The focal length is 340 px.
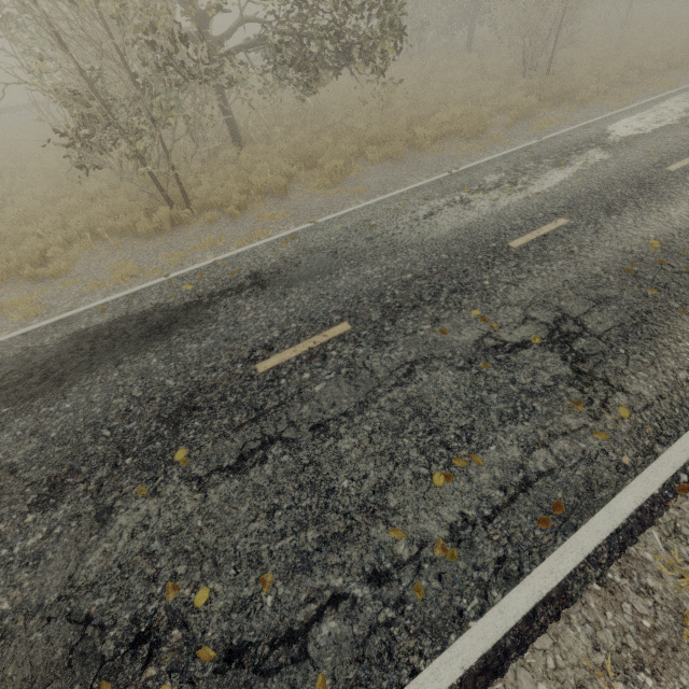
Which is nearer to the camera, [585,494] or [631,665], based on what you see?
[631,665]

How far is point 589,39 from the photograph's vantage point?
2112cm

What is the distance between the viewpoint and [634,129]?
980cm

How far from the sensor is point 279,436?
4.05m

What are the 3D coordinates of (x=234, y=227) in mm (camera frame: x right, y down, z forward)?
(-2768, -2930, 8641)

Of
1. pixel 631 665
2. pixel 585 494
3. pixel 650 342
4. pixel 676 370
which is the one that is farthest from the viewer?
pixel 650 342

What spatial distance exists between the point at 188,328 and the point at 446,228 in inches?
206

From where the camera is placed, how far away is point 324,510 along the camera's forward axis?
3.45 m

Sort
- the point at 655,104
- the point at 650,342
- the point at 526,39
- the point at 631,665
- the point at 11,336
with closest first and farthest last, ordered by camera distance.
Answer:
the point at 631,665 < the point at 650,342 < the point at 11,336 < the point at 655,104 < the point at 526,39

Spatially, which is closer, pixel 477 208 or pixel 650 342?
pixel 650 342

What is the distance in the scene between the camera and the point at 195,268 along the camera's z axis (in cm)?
712

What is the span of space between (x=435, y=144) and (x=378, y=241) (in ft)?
22.2

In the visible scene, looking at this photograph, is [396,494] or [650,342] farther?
[650,342]

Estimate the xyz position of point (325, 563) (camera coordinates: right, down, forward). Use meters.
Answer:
(-0.17, 2.00, 3.14)

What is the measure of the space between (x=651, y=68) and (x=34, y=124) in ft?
103

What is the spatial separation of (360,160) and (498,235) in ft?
21.1

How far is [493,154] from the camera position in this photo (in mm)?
10148

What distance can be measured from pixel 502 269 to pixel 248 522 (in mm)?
5302

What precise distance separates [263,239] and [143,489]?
582 cm

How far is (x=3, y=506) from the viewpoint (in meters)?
3.78

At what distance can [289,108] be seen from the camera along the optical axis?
1591 centimetres

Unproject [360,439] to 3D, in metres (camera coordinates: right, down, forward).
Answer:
(0.18, 1.09, 3.93)

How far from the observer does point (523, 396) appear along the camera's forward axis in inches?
163
